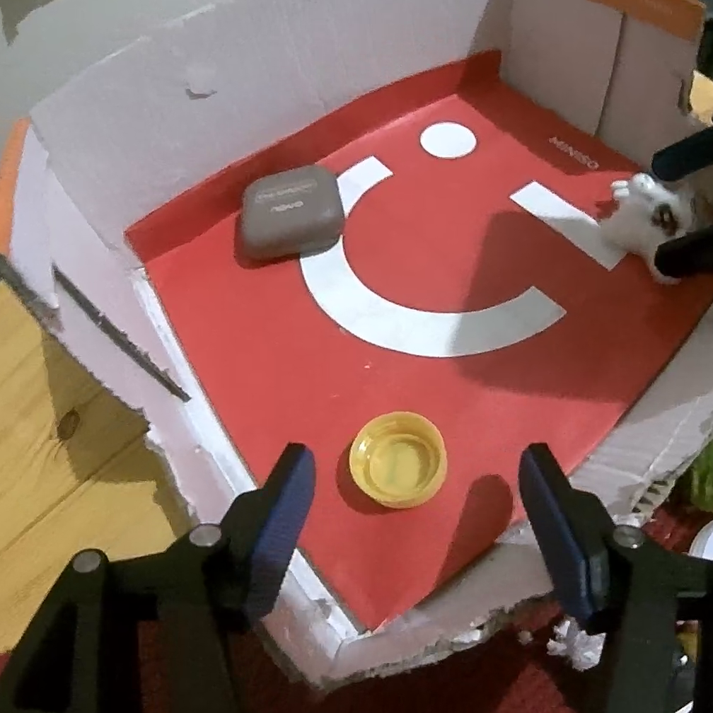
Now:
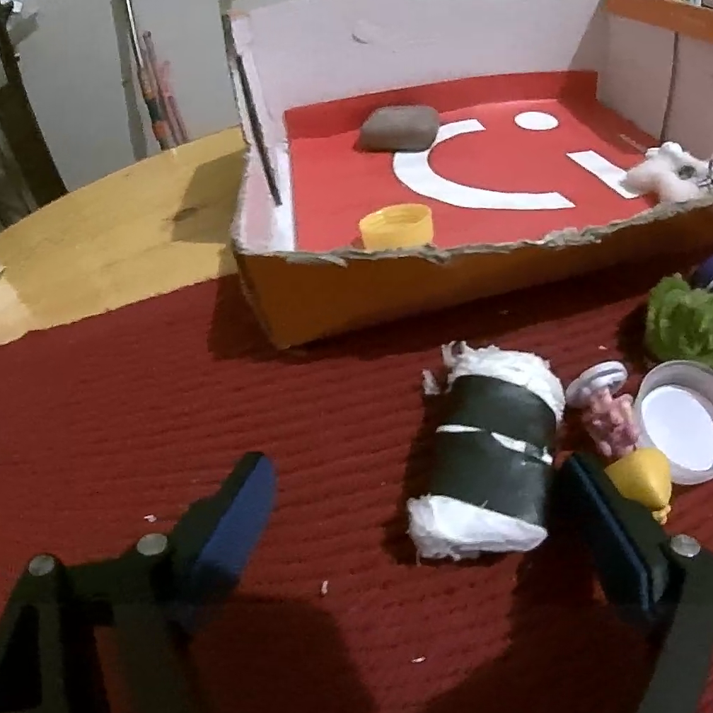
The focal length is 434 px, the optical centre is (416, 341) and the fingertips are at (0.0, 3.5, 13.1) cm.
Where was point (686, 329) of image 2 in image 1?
out of view
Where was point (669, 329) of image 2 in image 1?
out of view
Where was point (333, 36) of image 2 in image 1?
[160, 100]
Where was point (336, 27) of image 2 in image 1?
[160, 85]
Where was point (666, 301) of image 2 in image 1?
[710, 469]
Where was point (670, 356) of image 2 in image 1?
out of view
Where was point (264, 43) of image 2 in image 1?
[69, 148]
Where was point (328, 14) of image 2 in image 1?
[145, 71]
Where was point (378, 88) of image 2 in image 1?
[240, 156]
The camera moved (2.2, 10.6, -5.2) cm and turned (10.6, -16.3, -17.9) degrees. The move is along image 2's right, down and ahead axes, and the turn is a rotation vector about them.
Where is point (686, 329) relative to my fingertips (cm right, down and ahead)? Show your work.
Match in image 1: out of view, so can't triangulate
Estimated depth ≈ 12.0 cm
Right of the camera ≈ 8.7 cm
Down from the camera ≈ -0.4 cm
Offset = (right, down, depth) - fingertips = (8.7, -0.4, 12.0) - (0.0, 3.5, 13.1) = (8.7, -3.9, -1.1) cm
Between the fingers? no
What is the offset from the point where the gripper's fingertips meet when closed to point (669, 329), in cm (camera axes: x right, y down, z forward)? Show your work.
Match in image 1: out of view, so can't triangulate
Estimated depth ≈ 12.4 cm
Right of the camera ≈ 8.2 cm
Down from the camera ≈ -0.4 cm
Offset = (right, down, depth) - fingertips = (8.2, -0.4, 12.4) - (0.0, 3.5, 13.1) = (8.2, -3.9, -0.7) cm
Between the fingers? no
